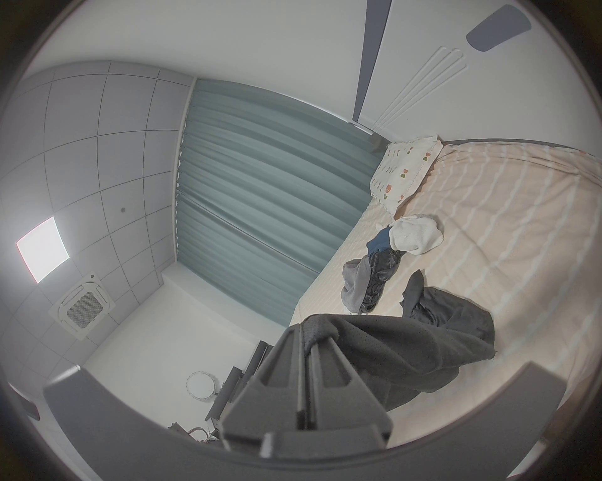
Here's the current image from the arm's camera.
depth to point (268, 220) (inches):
78.8
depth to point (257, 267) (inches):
95.8
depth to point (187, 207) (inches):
89.0
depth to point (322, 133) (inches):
55.3
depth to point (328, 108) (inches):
44.5
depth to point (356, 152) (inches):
55.7
